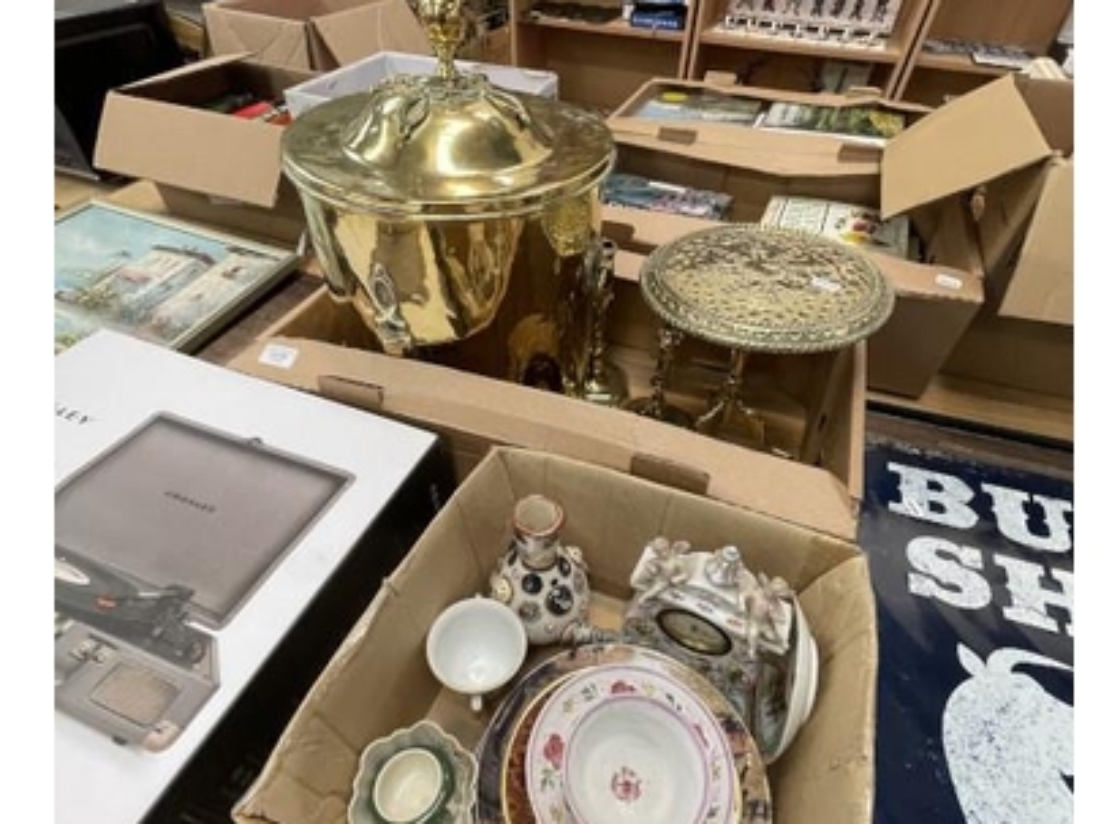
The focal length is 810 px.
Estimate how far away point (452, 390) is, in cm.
82.1
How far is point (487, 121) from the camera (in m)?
0.705
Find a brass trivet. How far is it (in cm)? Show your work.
Pixel: (767, 289)
Edges: (642, 276), (893, 303)
Span in pixels = √((893 − 642)² + (303 − 276)²) = 252 px
Physical span ≈ 25.7 cm
Distance from the camera = focal length × physical span ÷ span in pixels = 810 × 25.7 ÷ 252 = 82.6 cm
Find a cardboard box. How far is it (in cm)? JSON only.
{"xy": [819, 809], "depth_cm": 59.6}
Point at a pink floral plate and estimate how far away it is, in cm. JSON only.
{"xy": [558, 803], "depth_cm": 60.5}
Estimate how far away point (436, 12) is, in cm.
69.5
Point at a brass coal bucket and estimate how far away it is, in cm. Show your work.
Pixel: (441, 189)
Edges: (322, 265), (577, 107)
Span in pixels = √((577 − 322)² + (265 − 107)²) = 300 px
Physical span ≈ 26.4 cm
Distance from the camera = focal length × physical span ÷ span in pixels = 810 × 26.4 ÷ 300 = 71.3 cm
